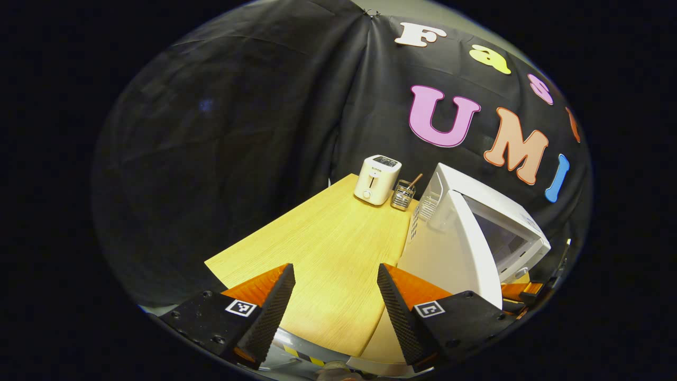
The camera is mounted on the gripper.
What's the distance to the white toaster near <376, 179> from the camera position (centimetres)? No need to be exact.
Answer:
Close to 58 cm.
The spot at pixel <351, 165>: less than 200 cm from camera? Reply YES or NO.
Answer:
YES
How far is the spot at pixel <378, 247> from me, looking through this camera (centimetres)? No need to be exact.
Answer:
43 cm.
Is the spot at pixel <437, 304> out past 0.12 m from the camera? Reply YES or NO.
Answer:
NO
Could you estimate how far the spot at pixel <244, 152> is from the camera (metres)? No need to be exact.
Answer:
The camera is 0.43 m from the spot at pixel <244, 152>.
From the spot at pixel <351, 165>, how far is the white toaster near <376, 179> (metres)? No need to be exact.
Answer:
My estimate is 0.33 m.
